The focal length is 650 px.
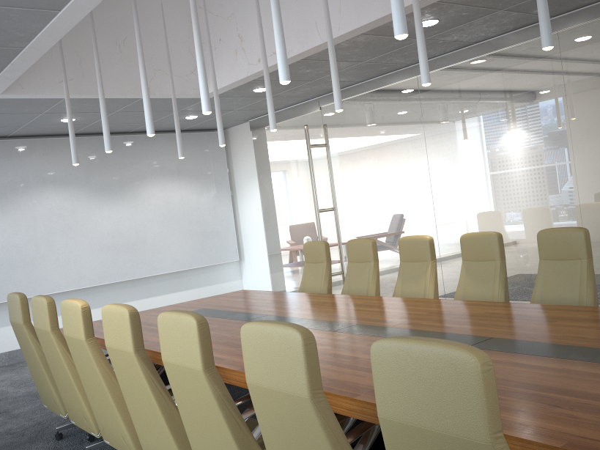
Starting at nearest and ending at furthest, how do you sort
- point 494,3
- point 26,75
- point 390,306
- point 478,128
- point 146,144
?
point 390,306
point 494,3
point 26,75
point 478,128
point 146,144

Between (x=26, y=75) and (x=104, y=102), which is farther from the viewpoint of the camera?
(x=26, y=75)

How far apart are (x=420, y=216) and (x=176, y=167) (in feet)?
16.0

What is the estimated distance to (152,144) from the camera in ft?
37.4

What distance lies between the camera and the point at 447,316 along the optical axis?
488cm

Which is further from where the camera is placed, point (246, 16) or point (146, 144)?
point (146, 144)

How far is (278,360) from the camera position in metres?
2.52

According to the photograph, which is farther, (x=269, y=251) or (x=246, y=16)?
(x=269, y=251)

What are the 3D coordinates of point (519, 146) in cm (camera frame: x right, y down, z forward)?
(252, -90, 750)

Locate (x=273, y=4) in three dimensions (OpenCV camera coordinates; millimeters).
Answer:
(-165, -1378, 4034)

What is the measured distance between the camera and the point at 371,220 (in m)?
9.55

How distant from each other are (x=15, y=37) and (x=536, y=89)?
17.5 feet

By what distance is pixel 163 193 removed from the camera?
37.6 ft

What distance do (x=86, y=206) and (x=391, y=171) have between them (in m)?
5.04

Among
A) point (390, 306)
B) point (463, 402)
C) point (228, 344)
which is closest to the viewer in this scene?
point (463, 402)

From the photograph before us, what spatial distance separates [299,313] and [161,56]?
423cm

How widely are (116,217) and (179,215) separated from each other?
120 cm

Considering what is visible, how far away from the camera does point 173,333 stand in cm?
323

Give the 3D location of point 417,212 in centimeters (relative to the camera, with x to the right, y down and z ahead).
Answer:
(160, -16, 883)

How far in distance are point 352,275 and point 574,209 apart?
8.17 ft

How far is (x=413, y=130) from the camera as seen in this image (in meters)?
8.72

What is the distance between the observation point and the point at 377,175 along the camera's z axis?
934 centimetres

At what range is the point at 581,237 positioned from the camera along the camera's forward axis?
204 inches
